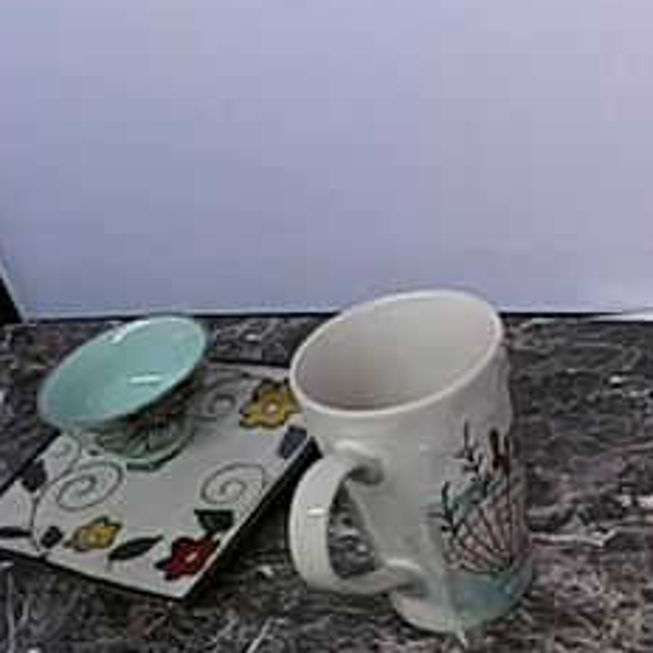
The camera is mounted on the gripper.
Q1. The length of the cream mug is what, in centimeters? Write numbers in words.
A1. Fifteen centimetres

